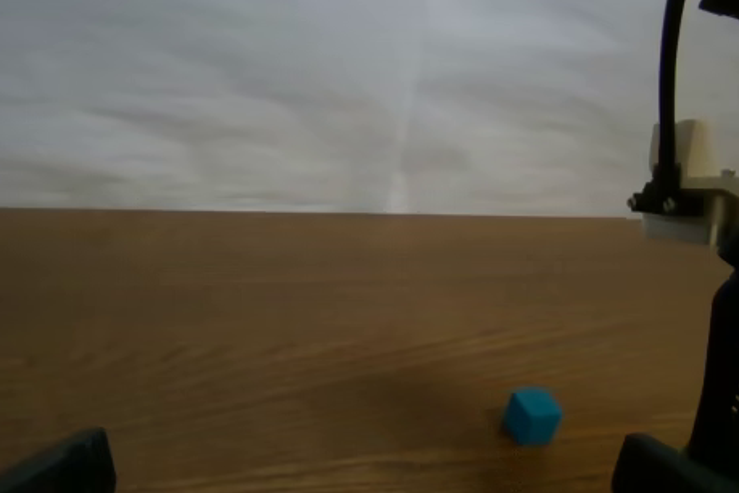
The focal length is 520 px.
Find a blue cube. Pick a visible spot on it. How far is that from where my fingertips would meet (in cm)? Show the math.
Where the fingertips would meet: at (358, 465), depth ≈ 9.6 cm
Blue cube: at (533, 414), depth ≈ 35.0 cm
Ahead = object depth − fingertip depth = 35.0 − 9.6 = 25.4 cm
Right of the fingertips ≈ 11.8 cm
Down from the fingertips ≈ 6.0 cm
Straight-line distance = √(ahead² + right² + down²) = √(25.4² + 11.8² + 6.0²) = 28.6 cm
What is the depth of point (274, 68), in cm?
56.6
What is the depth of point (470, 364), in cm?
43.0
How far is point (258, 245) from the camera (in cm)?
56.3
